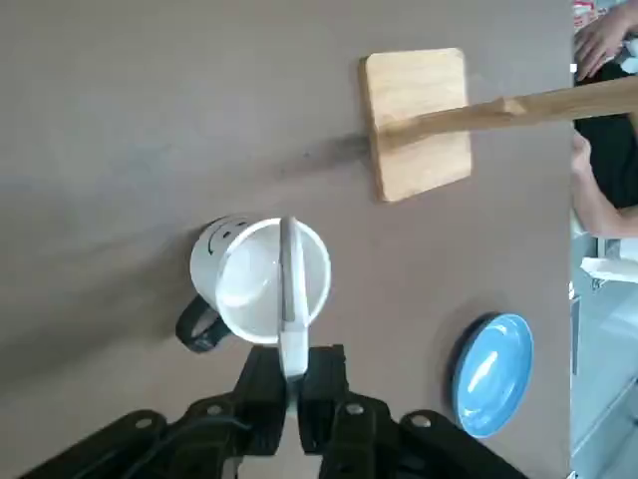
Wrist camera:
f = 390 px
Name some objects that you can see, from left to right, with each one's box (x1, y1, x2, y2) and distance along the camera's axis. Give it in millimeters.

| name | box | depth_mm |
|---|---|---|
| white mug | [176, 216, 331, 352] | 354 |
| wooden mug tree | [361, 49, 638, 202] | 451 |
| blue plate | [453, 313, 533, 438] | 620 |

